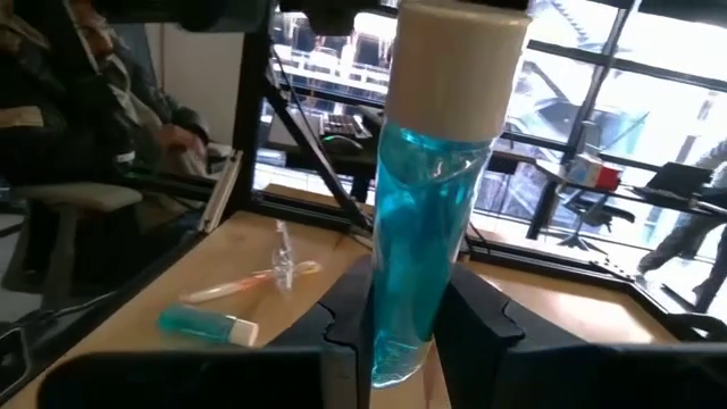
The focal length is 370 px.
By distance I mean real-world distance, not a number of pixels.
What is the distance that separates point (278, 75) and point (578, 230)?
3089mm

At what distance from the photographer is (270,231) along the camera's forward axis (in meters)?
0.606

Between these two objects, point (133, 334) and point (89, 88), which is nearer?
point (133, 334)

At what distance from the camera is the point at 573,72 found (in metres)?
3.208

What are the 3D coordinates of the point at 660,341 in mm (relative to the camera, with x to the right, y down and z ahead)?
(423, 202, 533)

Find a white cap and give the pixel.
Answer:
(457, 71)

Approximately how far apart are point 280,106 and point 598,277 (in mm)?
652

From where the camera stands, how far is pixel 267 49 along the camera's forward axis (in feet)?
1.908

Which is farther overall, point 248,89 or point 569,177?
point 569,177

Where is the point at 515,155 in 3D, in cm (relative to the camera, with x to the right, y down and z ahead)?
(44.9, -15.2, 114.5)

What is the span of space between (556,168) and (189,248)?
2.607 meters

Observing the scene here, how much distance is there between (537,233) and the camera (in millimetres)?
2604

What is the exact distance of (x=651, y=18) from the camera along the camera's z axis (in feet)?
9.941

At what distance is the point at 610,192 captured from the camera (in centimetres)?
225.4

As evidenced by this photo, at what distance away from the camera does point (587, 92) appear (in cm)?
323.9

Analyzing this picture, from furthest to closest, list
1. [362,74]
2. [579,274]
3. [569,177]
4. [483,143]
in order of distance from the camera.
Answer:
[362,74], [569,177], [579,274], [483,143]

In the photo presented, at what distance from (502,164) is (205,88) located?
261.6 cm

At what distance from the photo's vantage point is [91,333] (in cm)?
32.9
